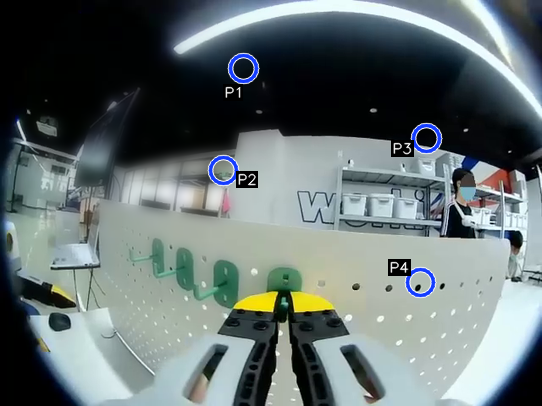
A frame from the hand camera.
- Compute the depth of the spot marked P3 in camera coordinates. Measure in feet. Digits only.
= 6.6
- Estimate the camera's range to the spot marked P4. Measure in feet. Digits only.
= 0.3
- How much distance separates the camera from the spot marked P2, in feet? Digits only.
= 11.9
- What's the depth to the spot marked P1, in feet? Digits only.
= 5.4
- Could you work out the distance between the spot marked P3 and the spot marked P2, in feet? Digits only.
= 12.9
